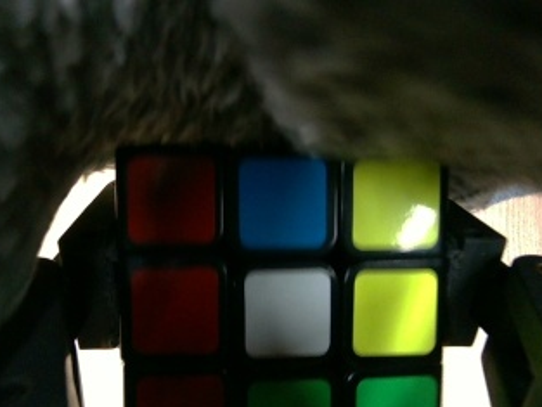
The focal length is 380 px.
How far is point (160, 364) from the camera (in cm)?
7.1
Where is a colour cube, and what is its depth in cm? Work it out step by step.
Location: (284, 276)
Edges: (122, 281), (444, 281)
Span in pixels = 444 − 122 = 322 px
Physical span ≈ 6.1 cm
Depth = focal length × physical span / span in pixels = 380 × 6.1 / 322 = 7.2 cm
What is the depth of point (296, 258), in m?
0.070
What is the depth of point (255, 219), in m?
0.069
